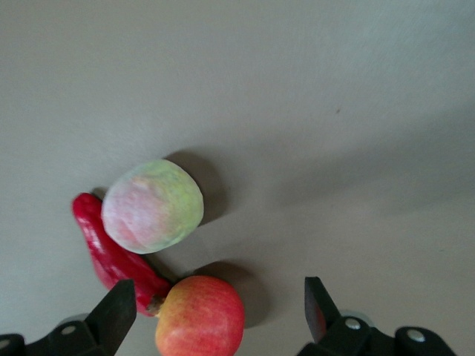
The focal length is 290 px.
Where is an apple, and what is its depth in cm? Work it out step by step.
Position in the image: (200, 315)
Opposite edges: (158, 315), (243, 315)
Size in the image = 243 - 158 = 85 px
Actual size ≈ 7.2 cm
Distance from the camera = focal length × actual size / size in the image = 290 × 7.2 / 85 = 24.6 cm
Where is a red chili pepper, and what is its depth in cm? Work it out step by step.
Position in the image: (116, 263)
Opposite edges: (72, 207), (155, 306)
Size in the image = √((155 - 72)² + (306 - 207)²) = 129 px
Actual size ≈ 12.1 cm
Distance from the camera = focal length × actual size / size in the image = 290 × 12.1 / 129 = 27.2 cm
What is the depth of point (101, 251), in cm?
26.1
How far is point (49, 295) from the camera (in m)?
0.337
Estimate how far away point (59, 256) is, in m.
0.316
